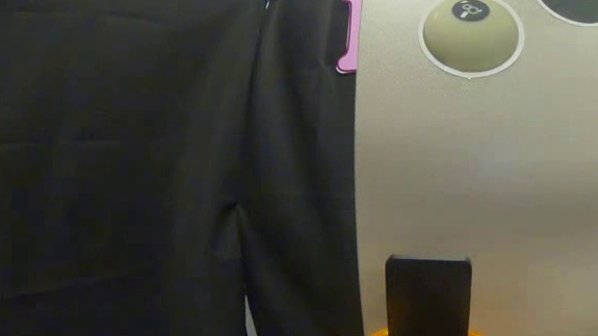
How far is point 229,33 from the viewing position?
105.8 centimetres

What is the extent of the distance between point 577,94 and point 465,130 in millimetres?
55

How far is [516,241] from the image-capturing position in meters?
0.11

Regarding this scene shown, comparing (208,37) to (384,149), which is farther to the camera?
(208,37)

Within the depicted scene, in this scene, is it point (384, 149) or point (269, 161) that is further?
point (269, 161)

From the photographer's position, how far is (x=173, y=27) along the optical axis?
93.4 cm

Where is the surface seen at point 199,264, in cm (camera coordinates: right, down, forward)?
(-32.2, 30.9, 94.8)

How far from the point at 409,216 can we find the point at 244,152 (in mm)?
978

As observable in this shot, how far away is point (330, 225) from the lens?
91.9 centimetres

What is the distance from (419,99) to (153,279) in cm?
95.5

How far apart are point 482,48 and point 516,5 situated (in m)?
0.03

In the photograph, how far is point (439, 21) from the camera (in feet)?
0.42

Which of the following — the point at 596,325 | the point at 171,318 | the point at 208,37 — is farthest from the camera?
the point at 208,37

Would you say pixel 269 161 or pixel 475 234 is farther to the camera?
pixel 269 161

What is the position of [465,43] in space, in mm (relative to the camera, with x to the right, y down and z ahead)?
(67, -64, 123)

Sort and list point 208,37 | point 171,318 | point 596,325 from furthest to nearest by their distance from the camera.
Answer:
point 208,37
point 171,318
point 596,325

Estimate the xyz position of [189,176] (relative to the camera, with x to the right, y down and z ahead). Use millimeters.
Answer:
(-332, 21, 966)

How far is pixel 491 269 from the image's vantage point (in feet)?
0.39

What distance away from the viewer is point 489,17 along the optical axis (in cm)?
11.8

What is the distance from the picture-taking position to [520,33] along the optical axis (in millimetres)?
112

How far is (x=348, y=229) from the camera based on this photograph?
88.9 cm

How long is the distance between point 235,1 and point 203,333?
48.38 inches

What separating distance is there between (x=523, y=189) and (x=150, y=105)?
975 mm
